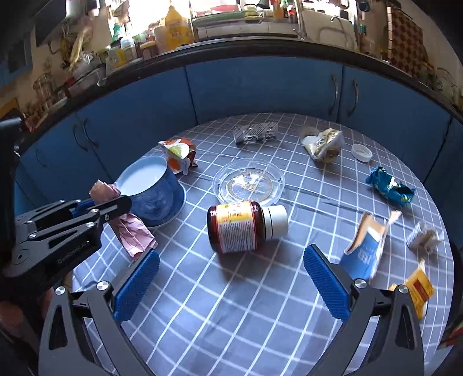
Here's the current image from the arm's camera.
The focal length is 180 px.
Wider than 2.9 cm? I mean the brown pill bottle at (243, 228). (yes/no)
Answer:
yes
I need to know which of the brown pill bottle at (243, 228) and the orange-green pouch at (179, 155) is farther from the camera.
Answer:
The orange-green pouch is the more distant one.
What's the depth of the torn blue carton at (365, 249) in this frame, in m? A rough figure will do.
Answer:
I'd say 0.13 m.
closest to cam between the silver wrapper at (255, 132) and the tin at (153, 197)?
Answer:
Looks like the tin.
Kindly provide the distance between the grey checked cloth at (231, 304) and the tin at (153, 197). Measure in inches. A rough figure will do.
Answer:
I get 5 in.
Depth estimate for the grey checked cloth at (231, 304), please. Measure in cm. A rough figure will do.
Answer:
13 cm.
